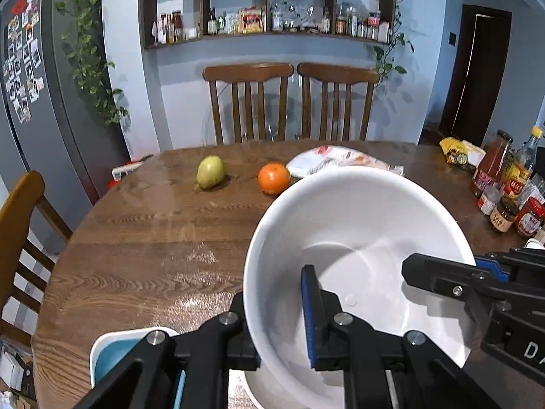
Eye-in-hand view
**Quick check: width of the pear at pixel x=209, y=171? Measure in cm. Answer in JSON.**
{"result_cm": 5.9}

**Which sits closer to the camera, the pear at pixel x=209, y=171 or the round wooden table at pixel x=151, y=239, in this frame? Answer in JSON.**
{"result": "round wooden table"}

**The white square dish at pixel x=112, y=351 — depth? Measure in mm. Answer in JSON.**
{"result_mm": 193}

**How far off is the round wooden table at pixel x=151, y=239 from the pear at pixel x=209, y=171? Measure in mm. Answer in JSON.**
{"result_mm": 168}

